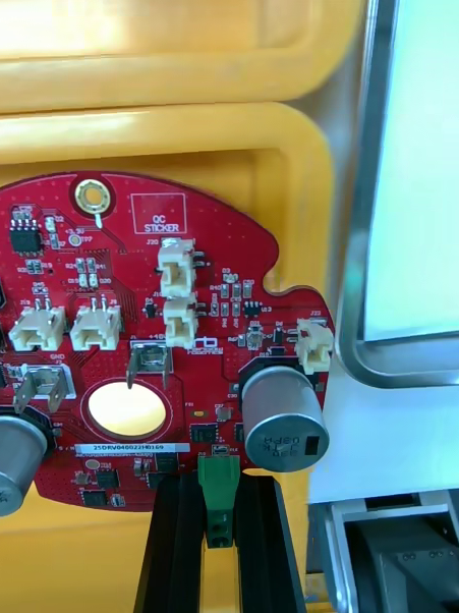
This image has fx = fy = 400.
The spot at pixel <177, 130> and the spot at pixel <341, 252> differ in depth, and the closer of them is the spot at pixel <177, 130>.
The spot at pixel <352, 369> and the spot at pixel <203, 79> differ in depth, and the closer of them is the spot at pixel <203, 79>.
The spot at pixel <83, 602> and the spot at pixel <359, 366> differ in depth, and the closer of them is the spot at pixel <359, 366>.
